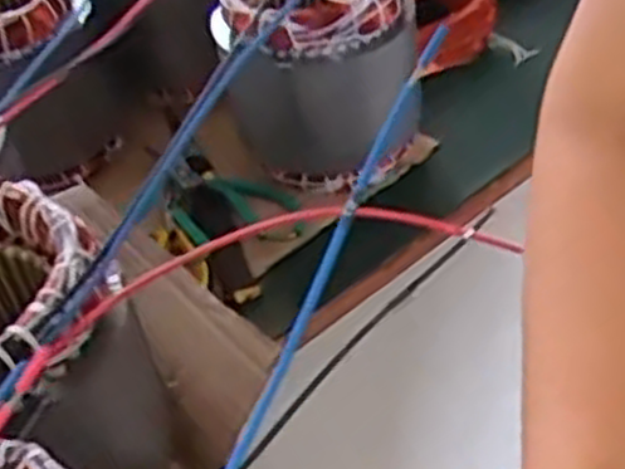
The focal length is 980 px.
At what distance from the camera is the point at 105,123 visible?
0.871 m

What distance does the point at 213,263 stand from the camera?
0.749 metres

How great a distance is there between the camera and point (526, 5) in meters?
1.000

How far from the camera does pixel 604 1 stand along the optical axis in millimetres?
328

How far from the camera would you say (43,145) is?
81.6cm

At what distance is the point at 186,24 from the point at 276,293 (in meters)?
0.287

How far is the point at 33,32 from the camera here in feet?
2.598

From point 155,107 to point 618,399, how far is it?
688 millimetres

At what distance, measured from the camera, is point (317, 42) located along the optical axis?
0.732 meters

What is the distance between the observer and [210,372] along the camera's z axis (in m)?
0.545

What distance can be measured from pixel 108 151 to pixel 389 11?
294 mm

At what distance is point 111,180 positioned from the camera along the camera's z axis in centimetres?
90.9

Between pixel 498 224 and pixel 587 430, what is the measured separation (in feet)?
1.731

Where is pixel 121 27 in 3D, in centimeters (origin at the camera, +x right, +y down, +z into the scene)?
(-11.3, -12.4, 61.8)

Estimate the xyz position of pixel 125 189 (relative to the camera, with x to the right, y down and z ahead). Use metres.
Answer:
(-0.167, -0.040, 0.923)

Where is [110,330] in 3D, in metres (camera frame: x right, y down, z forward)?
(-0.087, 0.042, 0.438)
